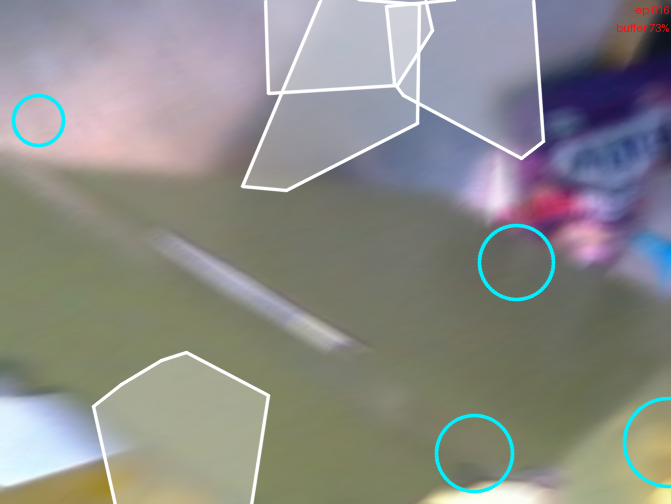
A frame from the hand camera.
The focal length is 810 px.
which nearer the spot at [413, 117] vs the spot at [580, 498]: The spot at [580, 498].
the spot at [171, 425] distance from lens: 9.3 centimetres.
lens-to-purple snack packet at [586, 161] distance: 42.3 centimetres.
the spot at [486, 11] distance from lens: 37.1 centimetres.
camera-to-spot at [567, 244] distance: 45.9 centimetres.
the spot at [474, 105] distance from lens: 40.0 centimetres.
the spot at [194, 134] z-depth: 31.0 centimetres.
